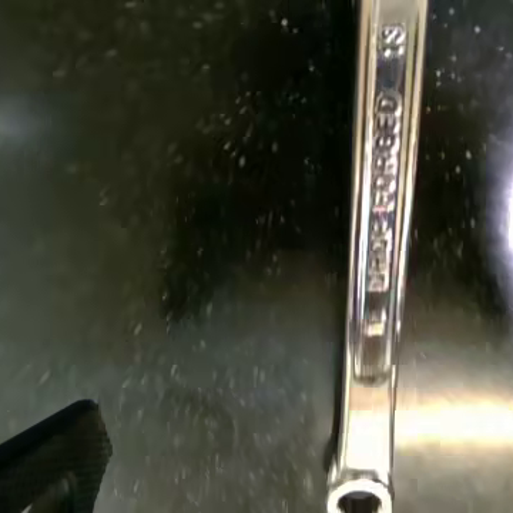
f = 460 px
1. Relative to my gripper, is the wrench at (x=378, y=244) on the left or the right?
right
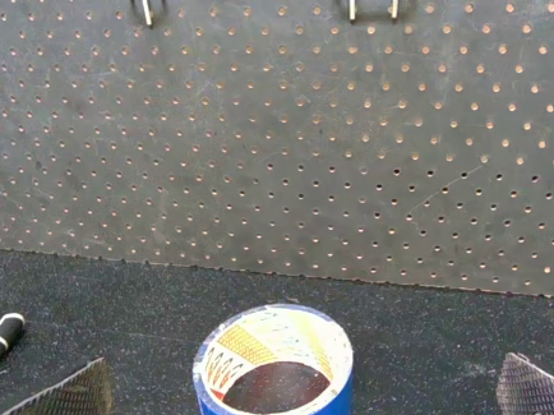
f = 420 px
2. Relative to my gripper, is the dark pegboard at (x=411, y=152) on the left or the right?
right
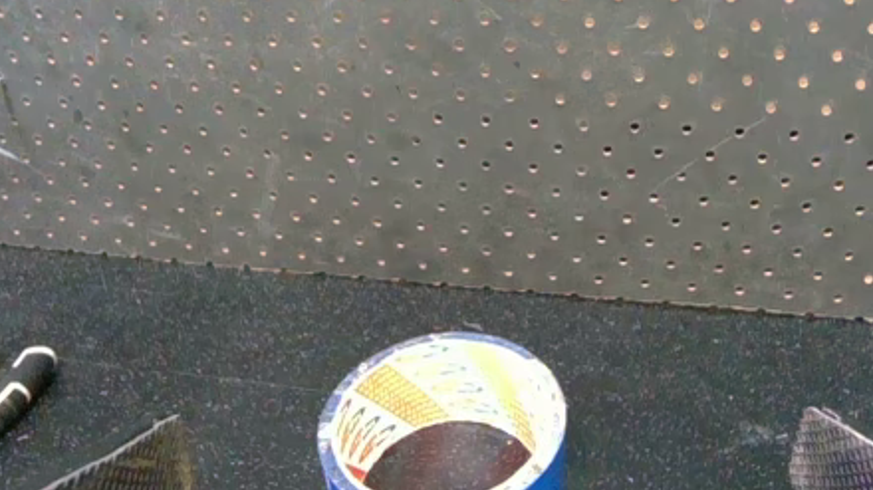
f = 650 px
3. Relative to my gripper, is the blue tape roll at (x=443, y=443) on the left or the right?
left
